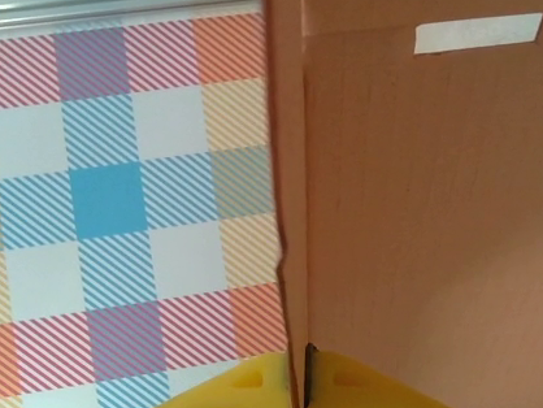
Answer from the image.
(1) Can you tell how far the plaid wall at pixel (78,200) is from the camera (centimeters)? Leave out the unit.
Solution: 64.3
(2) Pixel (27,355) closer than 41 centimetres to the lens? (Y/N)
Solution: N
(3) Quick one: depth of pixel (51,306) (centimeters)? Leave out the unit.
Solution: 63.7
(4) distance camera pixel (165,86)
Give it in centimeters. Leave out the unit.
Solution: 65.3
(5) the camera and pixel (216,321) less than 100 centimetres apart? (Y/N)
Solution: Y
